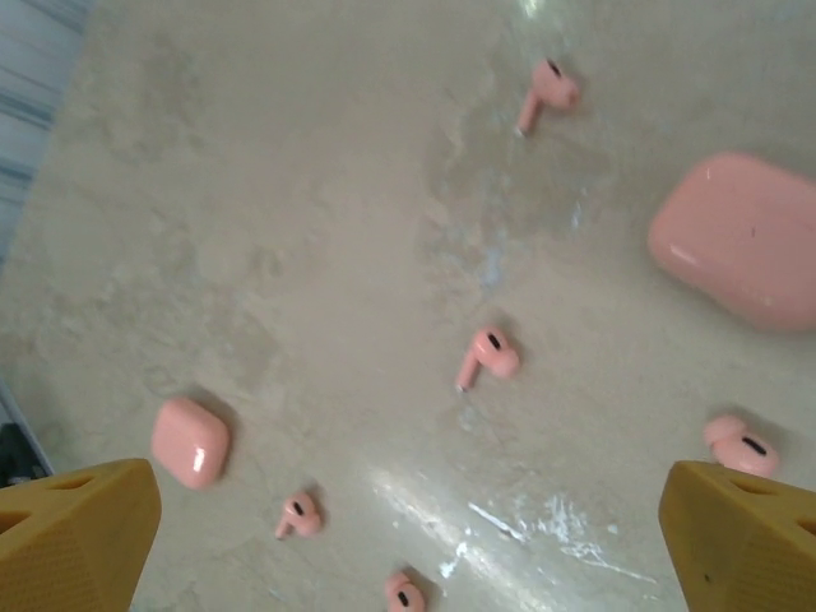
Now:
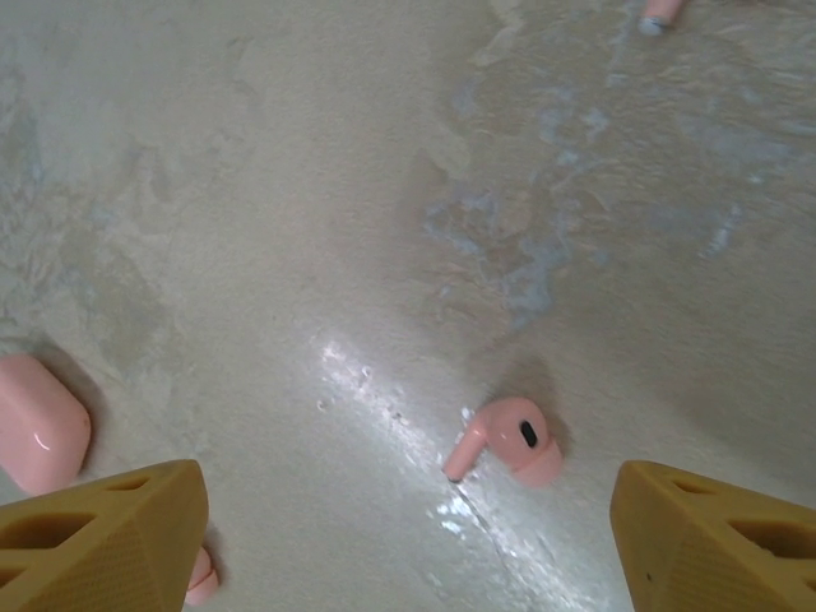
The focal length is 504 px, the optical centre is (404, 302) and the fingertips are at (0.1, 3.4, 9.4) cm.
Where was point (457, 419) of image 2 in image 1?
[460, 356]
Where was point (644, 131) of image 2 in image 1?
[530, 181]
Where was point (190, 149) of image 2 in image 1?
[292, 243]
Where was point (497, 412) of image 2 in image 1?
[478, 336]
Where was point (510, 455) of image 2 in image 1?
[488, 360]
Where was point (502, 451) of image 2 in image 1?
[484, 360]
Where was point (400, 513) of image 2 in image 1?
[436, 428]
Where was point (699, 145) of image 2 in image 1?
[556, 182]
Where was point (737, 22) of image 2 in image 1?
[559, 126]
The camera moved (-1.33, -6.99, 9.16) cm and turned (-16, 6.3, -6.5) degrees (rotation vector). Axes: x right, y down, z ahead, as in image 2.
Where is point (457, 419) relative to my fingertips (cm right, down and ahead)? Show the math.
Match in image 1: (460, 356)
Lens distortion: small
Corrected for the turn = (460, 356) rotated by (16, -6.3, 6.5) degrees = (406, 217)
Disparity in y = 217 - 419 = -202 px
Pixels from centre = 217 - 302 = -85 px
Depth = (focal length * move down - pixels from centre * move ahead) / disparity = (504 * (-6.99) - (-85) * 9.16) / (-202) = (-3522.96 - (-778.6)) / (-202) = -2744.36 / (-202) = 13.6 cm
Right of the camera = (x - centre x) * depth / focal length = (457 - 404) * 13.6 / 504 = 1.4 cm
Down from the camera = (y - centre y) * depth / focal length = (419 - 302) * 13.6 / 504 = 3.2 cm
From the fingertips = (right, down, depth) - fingertips = (1.4, 3.2, 13.6) - (0.1, 3.4, 9.4) = (1.3, -0.2, 4.2) cm
Between the fingers? no
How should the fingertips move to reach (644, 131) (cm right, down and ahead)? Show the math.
Match in image 1: (530, 181)
Lens distortion: small
Corrected for the turn = (530, 181) rotated by (16, -6.3, 6.5) degrees = (505, 36)
Disparity in x = 505 - 644 = -139 px
Pixels from centre = 505 - 404 = 101 px
Depth = (focal length * move right - pixels from centre * move ahead) / disparity = (504 * (-1.33) - 101 * 9.16) / (-139) = (-670.32 - 925.16) / (-139) = -1595.48 / (-139) = 11.5 cm
Right of the camera = (x - centre x) * depth / focal length = (644 - 404) * 11.5 / 504 = 5.5 cm
Down from the camera = (y - centre y) * depth / focal length = (131 - 302) * 11.5 / 504 = -3.9 cm
From the fingertips = (right, down, depth) - fingertips = (5.5, -3.9, 11.5) - (0.1, 3.4, 9.4) = (5.4, -7.3, 2.1) cm
Between the fingers? no
